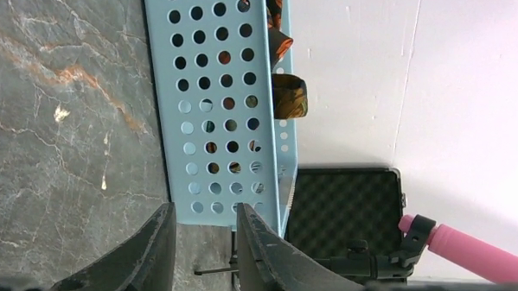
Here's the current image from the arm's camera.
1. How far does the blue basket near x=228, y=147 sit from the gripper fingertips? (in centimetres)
11.6 cm
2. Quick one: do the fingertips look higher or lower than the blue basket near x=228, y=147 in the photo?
lower
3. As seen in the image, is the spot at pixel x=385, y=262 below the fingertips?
yes
